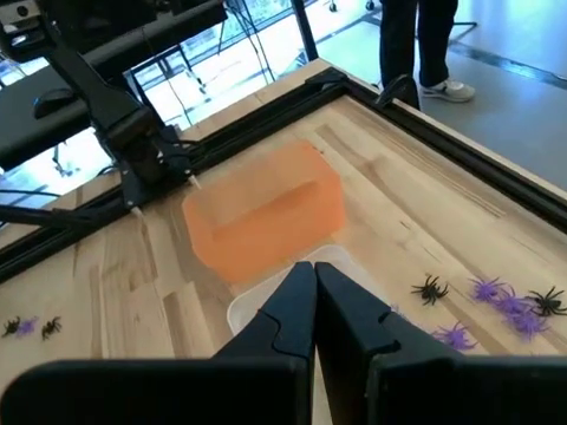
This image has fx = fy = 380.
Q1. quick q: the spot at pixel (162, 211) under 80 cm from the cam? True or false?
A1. True.

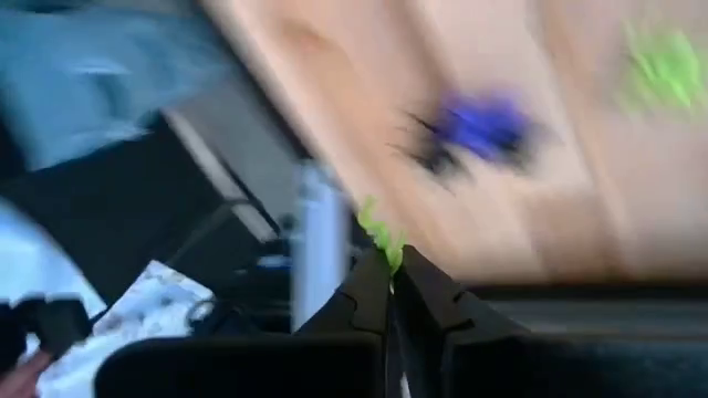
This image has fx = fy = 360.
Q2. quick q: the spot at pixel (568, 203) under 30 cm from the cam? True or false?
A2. True.

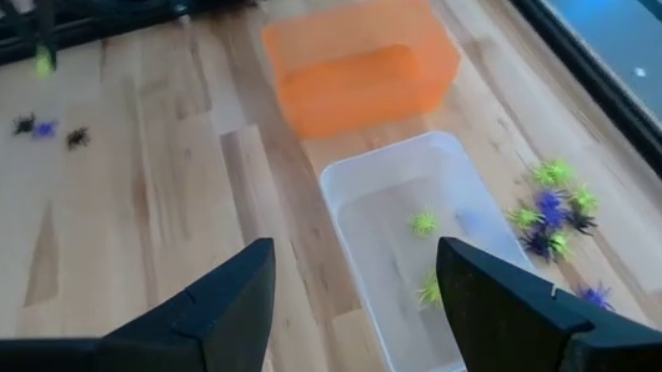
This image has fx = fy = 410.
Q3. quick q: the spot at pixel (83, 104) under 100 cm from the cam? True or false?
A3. True.

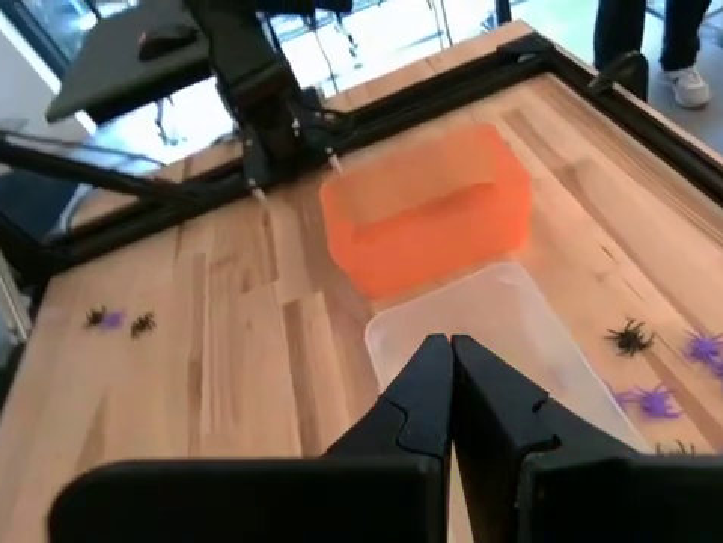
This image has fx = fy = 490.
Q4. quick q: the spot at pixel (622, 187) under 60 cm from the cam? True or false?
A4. True.

